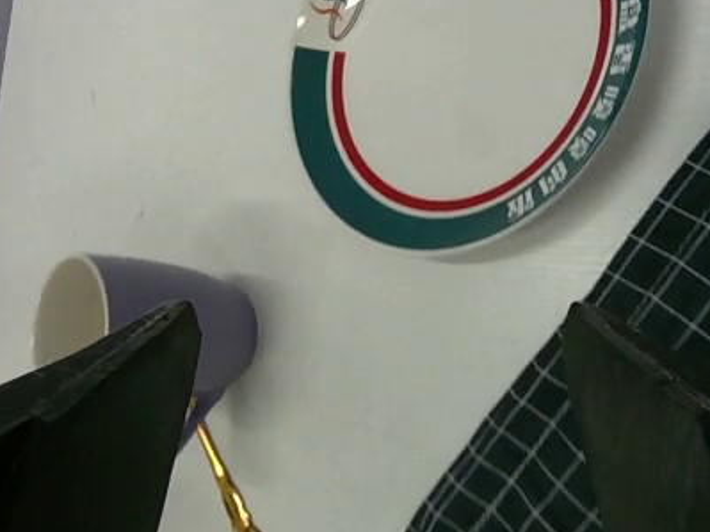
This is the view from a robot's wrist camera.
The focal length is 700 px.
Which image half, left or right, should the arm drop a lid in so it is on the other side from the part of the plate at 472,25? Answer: left
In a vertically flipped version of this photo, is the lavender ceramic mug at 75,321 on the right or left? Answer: left
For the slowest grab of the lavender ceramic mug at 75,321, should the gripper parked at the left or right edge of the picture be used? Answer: right
